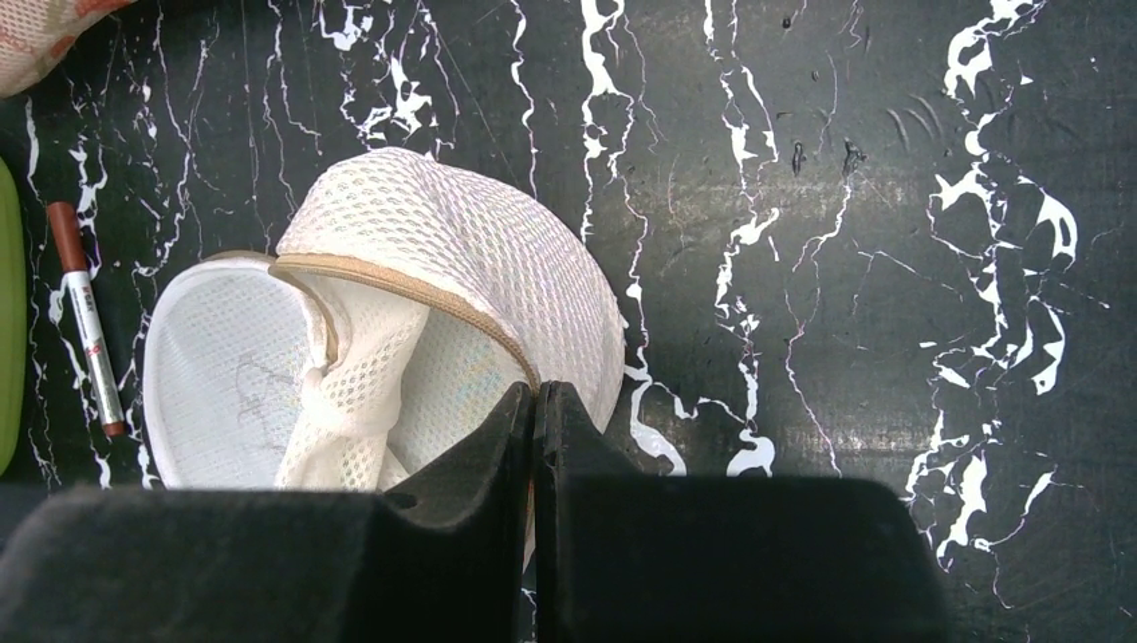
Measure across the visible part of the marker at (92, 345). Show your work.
True size: about 14.2 cm
Edges: (59, 203), (114, 436)
Size in the image = sqrt((114 - 59)^2 + (436 - 203)^2) = 239 px
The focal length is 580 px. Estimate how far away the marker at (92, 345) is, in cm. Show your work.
Depth = focal length * true size / size in the image = 580 * 14.2 / 239 = 34.5 cm
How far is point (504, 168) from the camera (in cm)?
27.9
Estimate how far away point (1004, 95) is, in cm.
22.7
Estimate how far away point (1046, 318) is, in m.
0.228
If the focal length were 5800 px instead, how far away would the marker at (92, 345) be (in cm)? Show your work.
Depth = focal length * true size / size in the image = 5800 * 14.2 / 239 = 344.6 cm
